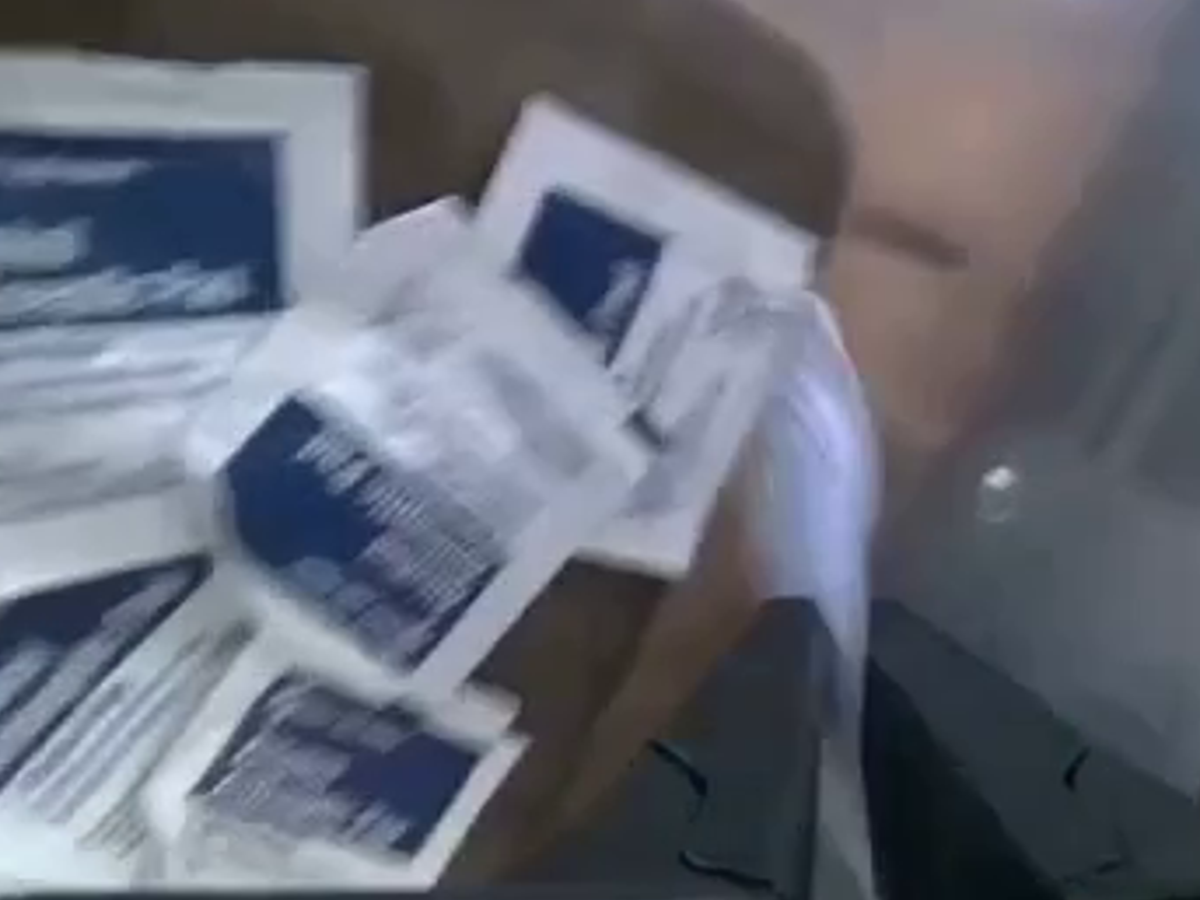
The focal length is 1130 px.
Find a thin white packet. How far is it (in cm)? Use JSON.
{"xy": [68, 211], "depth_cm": 10.6}
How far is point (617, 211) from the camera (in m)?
0.136
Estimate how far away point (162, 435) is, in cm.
11.6
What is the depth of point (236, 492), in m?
0.123
